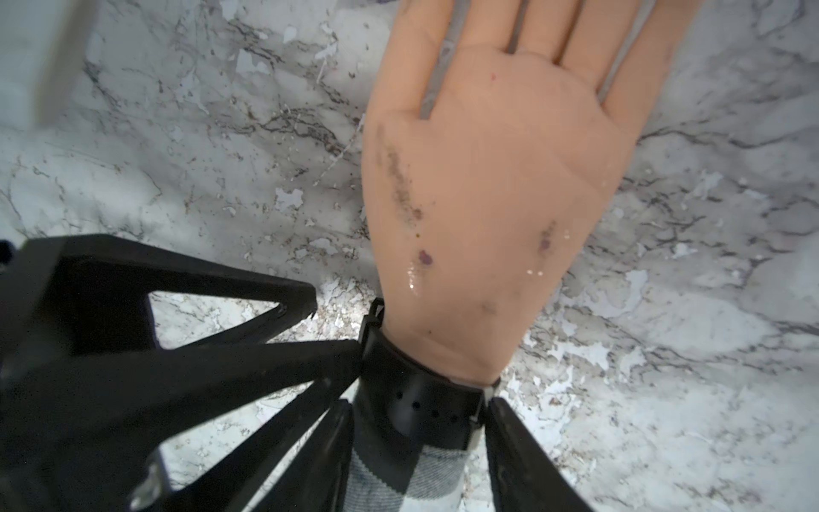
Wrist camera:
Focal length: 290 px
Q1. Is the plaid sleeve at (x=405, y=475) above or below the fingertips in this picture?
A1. below

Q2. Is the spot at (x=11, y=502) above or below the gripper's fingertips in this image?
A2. below

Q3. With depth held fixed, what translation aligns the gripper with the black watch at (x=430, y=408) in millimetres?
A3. 6 millimeters right and 3 millimeters up

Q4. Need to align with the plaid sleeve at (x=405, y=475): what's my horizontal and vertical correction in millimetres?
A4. 3 millimeters left and 20 millimeters down

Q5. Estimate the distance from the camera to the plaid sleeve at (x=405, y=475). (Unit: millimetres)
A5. 99 millimeters

